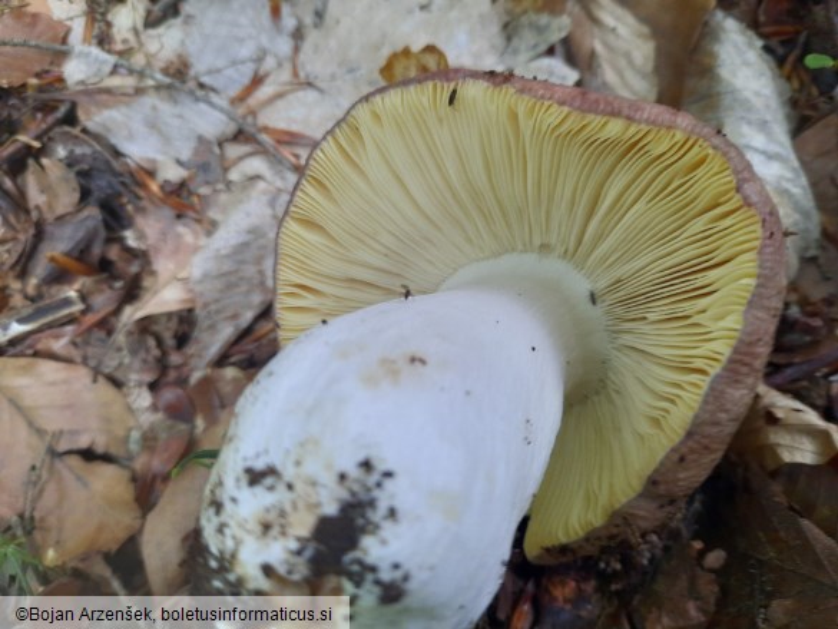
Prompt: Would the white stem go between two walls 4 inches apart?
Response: yes

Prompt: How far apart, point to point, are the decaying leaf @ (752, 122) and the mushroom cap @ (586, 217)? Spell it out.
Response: three inches

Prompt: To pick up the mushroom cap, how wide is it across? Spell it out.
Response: three inches

